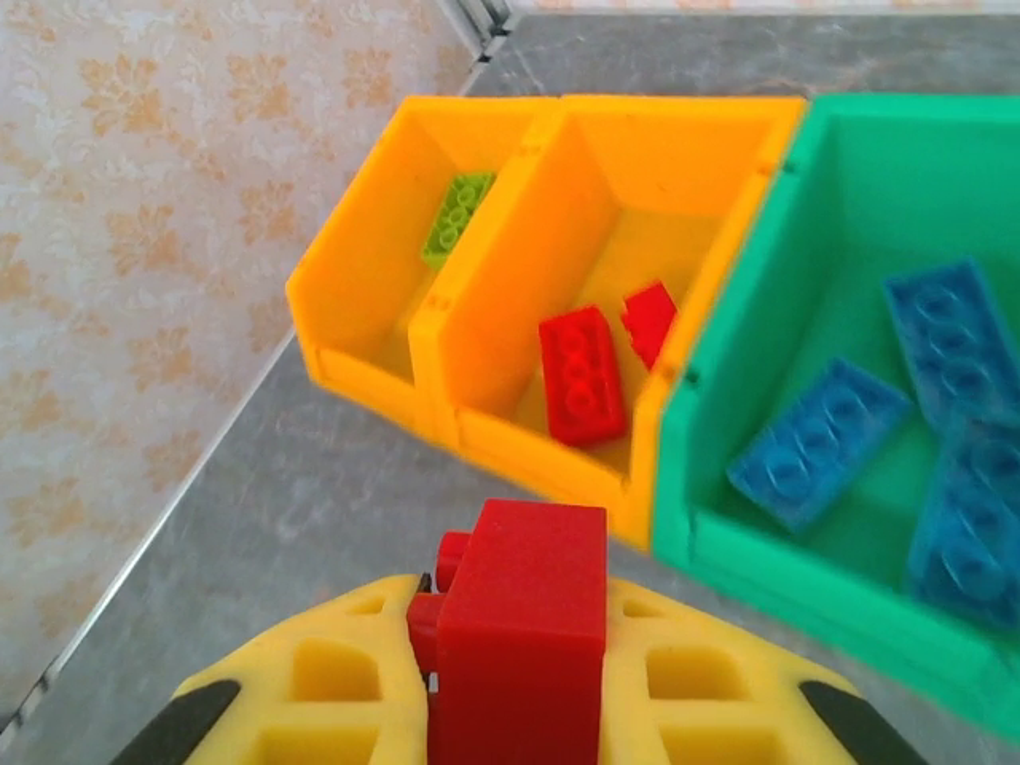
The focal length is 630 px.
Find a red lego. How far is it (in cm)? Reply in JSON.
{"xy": [585, 413], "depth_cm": 28.7}
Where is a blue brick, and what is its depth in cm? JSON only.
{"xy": [799, 466], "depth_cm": 23.1}
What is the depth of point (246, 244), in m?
0.503
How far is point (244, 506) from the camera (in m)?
0.414
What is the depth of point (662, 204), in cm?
33.3
